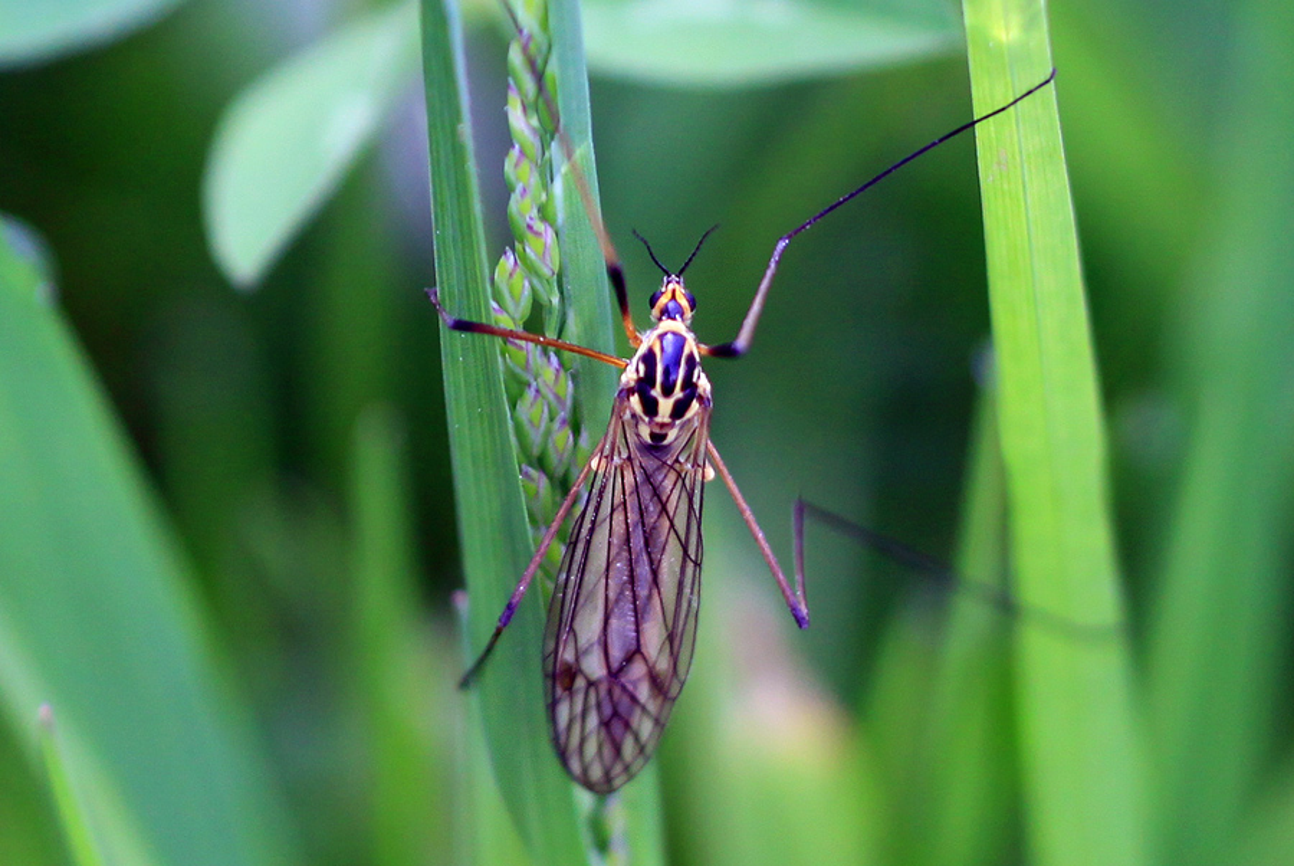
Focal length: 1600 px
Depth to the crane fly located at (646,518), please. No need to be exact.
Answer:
~2 inches
